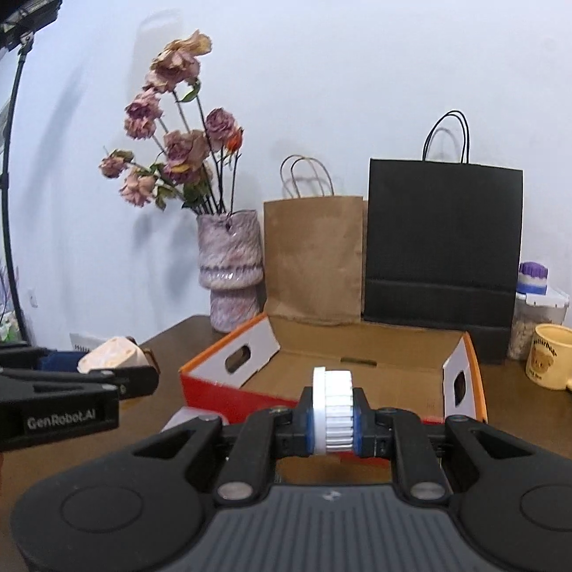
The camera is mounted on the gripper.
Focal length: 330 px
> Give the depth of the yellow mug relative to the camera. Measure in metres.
0.414
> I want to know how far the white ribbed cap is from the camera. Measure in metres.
0.110
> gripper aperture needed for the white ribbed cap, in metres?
0.014
